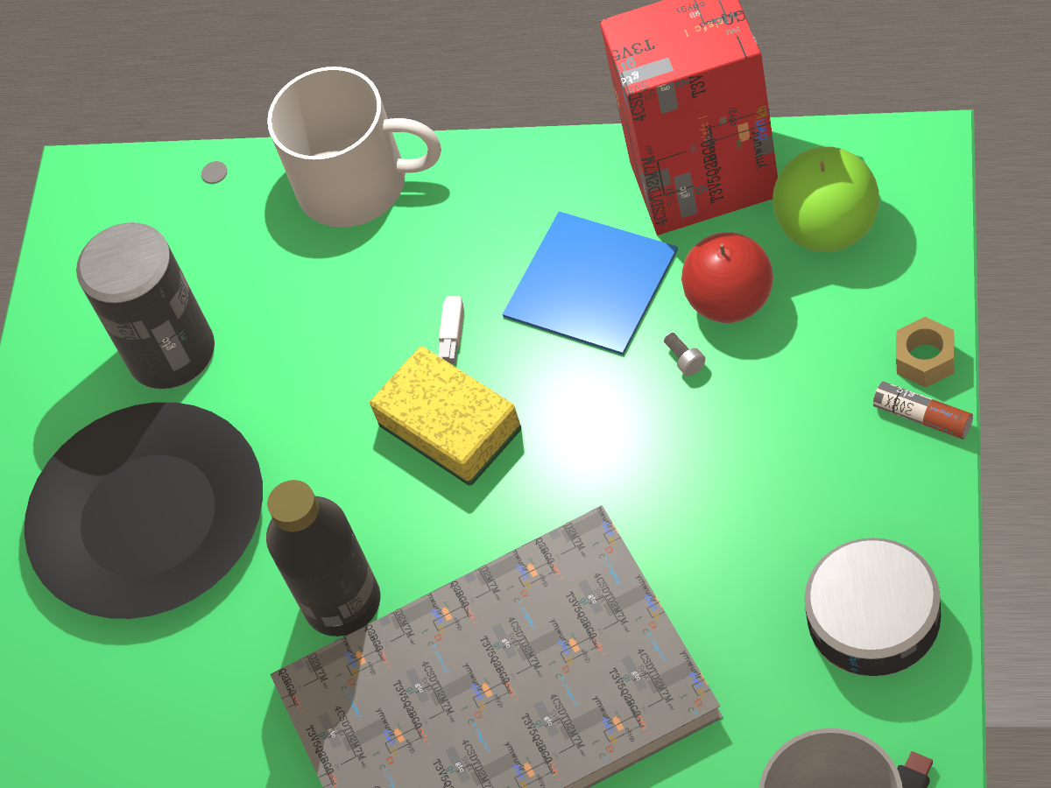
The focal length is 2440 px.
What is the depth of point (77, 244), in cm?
184.1
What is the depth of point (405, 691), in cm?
158.0
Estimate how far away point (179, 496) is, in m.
1.704
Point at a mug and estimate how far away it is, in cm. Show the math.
Position in the image: (333, 126)
Edges: (285, 85), (396, 200)
Size in pixels = √((396 − 285)² + (200 − 85)²) = 160 px
Real size ≈ 11.6 cm
Depth = focal length × real size ÷ size in pixels = 2440 × 11.6 ÷ 160 = 176.9 cm
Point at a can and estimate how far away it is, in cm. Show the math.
Position in the image: (872, 607)
Edges: (866, 539), (879, 675)
Size in pixels = √((879 − 866)² + (675 − 539)²) = 137 px
Real size ≈ 8.8 cm
Depth = focal length × real size ÷ size in pixels = 2440 × 8.8 ÷ 137 = 156.7 cm
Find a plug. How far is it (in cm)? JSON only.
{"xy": [451, 328], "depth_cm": 172.9}
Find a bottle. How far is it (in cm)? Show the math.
Position in the image: (320, 559)
Edges: (282, 574), (356, 538)
Size in pixels = √((356 − 282)² + (574 − 538)²) = 82 px
Real size ≈ 5.2 cm
Depth = focal length × real size ÷ size in pixels = 2440 × 5.2 ÷ 82 = 154.7 cm
